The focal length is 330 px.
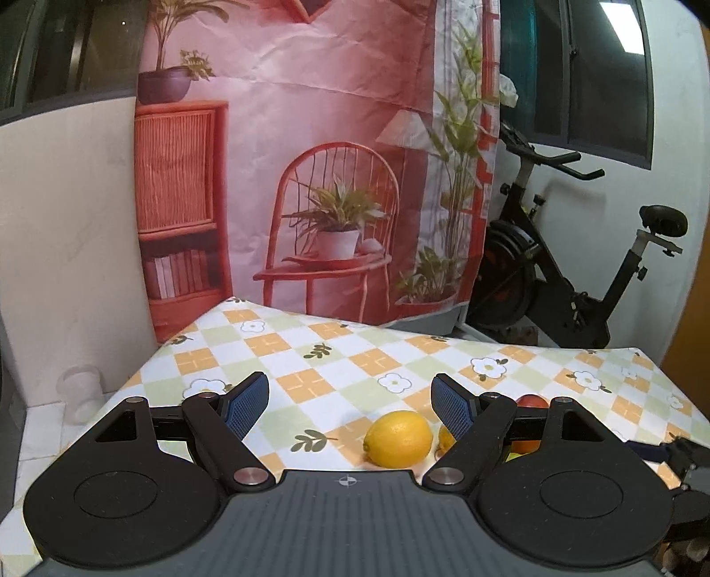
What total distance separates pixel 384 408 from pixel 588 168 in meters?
1.462

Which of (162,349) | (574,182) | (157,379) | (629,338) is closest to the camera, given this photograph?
(157,379)

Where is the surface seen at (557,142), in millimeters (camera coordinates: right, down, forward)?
(1066, -802, 1307)

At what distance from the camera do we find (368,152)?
2.836 ft

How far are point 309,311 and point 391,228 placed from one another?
36.1 cm

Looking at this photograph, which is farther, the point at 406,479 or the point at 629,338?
the point at 629,338

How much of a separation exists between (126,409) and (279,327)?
44.9 cm

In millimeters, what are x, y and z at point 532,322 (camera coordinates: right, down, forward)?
(821, 101, 1319)

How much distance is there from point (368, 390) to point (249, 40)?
77.1cm

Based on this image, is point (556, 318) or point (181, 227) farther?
point (556, 318)

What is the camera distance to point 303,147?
759 millimetres

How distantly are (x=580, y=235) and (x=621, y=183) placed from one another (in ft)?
1.074

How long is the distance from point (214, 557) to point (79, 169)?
1.076 metres

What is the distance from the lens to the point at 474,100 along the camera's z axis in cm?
100.1

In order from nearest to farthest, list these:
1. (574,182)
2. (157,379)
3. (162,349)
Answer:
(157,379), (162,349), (574,182)

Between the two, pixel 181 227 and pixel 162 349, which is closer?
pixel 162 349

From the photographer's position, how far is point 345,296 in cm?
101.7

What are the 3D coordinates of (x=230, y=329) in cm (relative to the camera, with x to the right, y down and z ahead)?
(-18.6, 4.7, 50.3)

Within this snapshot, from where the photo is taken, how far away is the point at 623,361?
46.7 centimetres

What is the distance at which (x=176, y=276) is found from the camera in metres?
0.699

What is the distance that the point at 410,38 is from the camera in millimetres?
769

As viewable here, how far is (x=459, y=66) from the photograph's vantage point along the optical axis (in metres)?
0.906

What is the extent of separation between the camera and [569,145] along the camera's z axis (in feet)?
4.117
